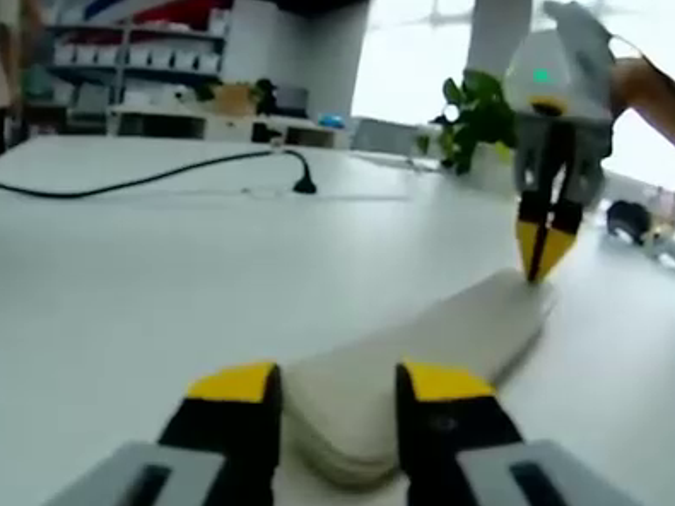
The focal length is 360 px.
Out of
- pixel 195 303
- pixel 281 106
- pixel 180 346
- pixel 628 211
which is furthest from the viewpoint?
pixel 281 106

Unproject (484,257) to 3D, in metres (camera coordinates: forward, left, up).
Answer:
(0.385, -0.167, -0.008)

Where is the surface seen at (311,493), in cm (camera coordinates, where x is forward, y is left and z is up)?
(10.8, 0.9, -8.8)

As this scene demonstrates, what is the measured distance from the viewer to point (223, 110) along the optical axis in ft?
8.852

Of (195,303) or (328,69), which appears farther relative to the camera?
(328,69)

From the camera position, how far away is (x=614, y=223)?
619mm

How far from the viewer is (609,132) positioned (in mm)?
191

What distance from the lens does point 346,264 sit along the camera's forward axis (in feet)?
1.019

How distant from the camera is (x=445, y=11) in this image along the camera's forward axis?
2836 millimetres

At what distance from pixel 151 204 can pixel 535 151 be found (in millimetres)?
390

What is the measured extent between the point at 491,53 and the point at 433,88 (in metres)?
0.739

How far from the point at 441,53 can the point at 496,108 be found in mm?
2654

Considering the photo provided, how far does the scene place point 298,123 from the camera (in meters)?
2.949

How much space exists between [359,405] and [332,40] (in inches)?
207.09

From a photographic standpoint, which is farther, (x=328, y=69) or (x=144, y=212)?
(x=328, y=69)

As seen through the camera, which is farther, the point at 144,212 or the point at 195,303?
the point at 144,212

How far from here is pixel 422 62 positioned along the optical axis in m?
3.187

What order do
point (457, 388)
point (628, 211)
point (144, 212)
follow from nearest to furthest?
point (457, 388) → point (144, 212) → point (628, 211)

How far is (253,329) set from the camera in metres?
0.200

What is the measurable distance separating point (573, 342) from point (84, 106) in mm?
4975

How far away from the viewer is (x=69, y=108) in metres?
3.275

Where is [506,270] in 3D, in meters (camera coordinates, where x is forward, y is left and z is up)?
(0.272, -0.139, -0.018)

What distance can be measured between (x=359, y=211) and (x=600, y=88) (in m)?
0.355
